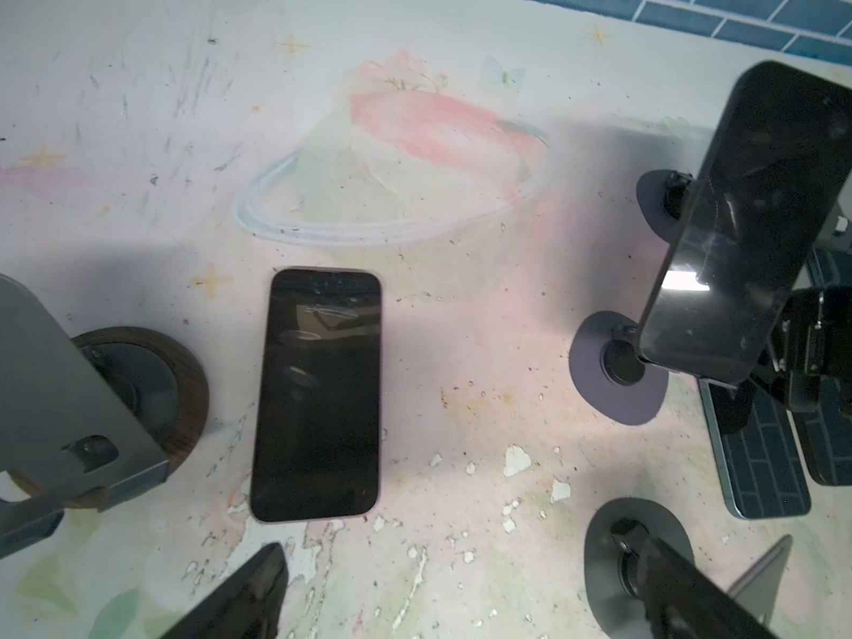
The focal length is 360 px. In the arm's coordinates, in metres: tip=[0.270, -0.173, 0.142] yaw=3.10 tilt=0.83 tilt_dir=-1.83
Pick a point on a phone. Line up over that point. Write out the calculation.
Phone: at (316, 444)
Where the gripper would land: (405, 518)
Gap right in the image ≈ -0.056 m
Gap up in the image ≈ 0.040 m
Image right, in the arm's axes = (cos(yaw), sin(yaw)) = (cos(3.10), sin(3.10)) = (-0.999, 0.042)
Image up, in the arm's axes = (-sin(yaw), cos(yaw)) = (-0.042, -0.999)
Move = gap right × image right + gap up × image up = -0.056 × (-0.999, 0.042) + 0.040 × (-0.042, -0.999) = (0.054, -0.042) m
New position = tip + move = (0.270, -0.173) + (0.054, -0.042) = (0.324, -0.215) m
Length of the move = √(0.054² + (-0.042)²) = 0.068 m
Lined up before moving (within 0.02 m)? 0.068 ≥ 0.02, so no
